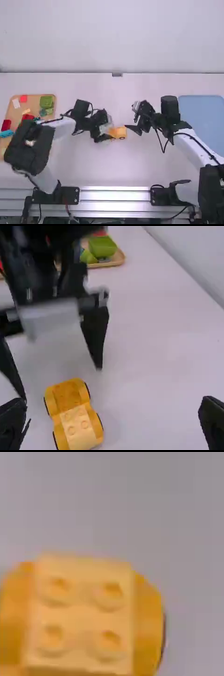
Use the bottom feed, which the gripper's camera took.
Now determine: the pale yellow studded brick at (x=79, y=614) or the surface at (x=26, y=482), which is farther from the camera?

The surface at (x=26, y=482), by depth.

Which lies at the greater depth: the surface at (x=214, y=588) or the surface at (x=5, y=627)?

The surface at (x=214, y=588) lies farther out.

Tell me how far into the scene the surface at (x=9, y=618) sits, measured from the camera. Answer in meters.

Estimated at 0.131 metres.

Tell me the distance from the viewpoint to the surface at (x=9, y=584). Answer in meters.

I'd say 0.139 metres.

